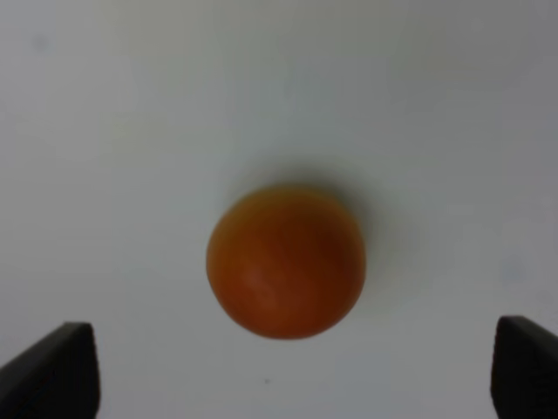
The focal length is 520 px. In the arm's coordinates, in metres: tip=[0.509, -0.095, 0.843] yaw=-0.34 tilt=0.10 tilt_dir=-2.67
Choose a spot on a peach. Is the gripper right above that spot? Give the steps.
Peach: at (285, 261)
Going straight down, the gripper lands at: (306, 155)
Gap right in the picture ≈ -0.006 m
Gap up in the picture ≈ -0.018 m
Picture right, in the arm's axes = (cos(yaw), sin(yaw)) = (cos(-0.34), sin(-0.34)) = (0.943, -0.333)
Picture up, in the arm's axes = (-sin(yaw), cos(yaw)) = (0.333, 0.943)
Move = gap right × picture right + gap up × picture up = -0.006 × (0.943, -0.333) + (-0.018) × (0.333, 0.943) = (-0.012, -0.015) m
Goal = tip + move = (0.509, -0.095) + (-0.012, -0.015) = (0.497, -0.110) m
Distance to move = √((-0.012)² + (-0.015)²) = 0.019 m
Lined up (within 0.02 m)? 0.019 < 0.02, so yes
